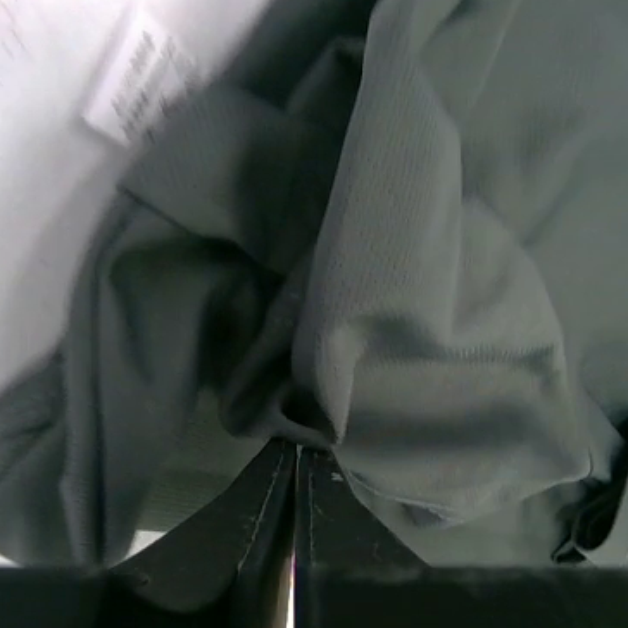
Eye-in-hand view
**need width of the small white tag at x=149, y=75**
1.5 centimeters.

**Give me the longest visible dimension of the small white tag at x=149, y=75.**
2.3 centimeters.

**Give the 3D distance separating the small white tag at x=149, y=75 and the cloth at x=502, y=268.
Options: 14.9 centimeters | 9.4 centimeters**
9.4 centimeters

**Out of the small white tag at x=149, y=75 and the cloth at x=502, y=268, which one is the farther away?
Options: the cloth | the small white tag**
the cloth

